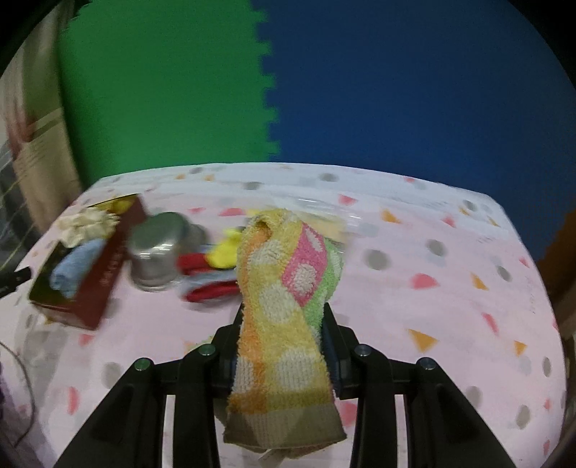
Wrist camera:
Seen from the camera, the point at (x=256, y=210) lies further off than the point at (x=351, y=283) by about 0.10 m.
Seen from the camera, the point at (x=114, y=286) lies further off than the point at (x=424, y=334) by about 0.06 m.
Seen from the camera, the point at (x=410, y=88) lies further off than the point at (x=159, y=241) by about 0.04 m.
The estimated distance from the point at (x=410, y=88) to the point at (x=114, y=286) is 0.57 m.
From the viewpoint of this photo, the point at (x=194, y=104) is 0.38 m away.
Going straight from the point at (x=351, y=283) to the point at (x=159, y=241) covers 0.22 m.
